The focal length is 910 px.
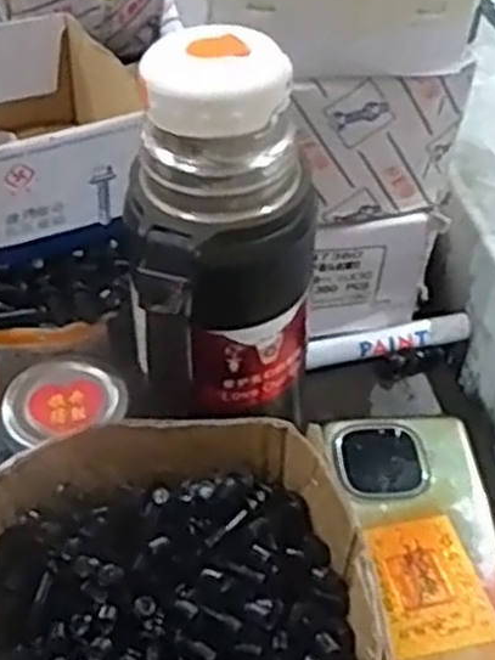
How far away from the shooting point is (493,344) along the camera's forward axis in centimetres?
50.2

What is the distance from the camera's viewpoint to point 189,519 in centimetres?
38.5

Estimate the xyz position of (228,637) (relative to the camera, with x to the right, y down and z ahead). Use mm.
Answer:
(-8, 114, 344)

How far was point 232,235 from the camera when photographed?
0.33 m

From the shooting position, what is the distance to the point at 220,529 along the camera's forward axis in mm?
382

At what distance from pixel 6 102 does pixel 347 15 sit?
0.20 m

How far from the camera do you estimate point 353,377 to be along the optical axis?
0.52 metres

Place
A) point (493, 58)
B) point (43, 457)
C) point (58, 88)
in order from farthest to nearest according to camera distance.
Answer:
point (493, 58)
point (58, 88)
point (43, 457)

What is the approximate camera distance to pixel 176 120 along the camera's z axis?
0.31 meters

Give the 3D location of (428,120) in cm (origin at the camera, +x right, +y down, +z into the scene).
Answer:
(8.6, -10.0, 43.5)

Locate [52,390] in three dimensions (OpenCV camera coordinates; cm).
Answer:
(-9.3, 2.9, 42.9)

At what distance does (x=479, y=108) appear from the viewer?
0.59 m

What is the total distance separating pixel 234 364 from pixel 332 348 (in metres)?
0.15

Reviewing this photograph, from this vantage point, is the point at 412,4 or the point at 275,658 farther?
the point at 412,4

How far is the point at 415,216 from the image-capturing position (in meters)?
0.47

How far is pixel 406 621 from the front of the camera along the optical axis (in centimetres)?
40.1

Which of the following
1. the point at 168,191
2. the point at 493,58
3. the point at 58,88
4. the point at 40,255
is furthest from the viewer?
the point at 493,58

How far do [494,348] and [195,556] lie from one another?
21.8 centimetres

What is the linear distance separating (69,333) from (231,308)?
0.12 metres

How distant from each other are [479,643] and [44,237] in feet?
0.88

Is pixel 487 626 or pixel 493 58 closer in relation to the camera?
pixel 487 626

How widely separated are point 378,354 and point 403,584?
5.56 inches

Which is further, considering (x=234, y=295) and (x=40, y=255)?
(x=40, y=255)
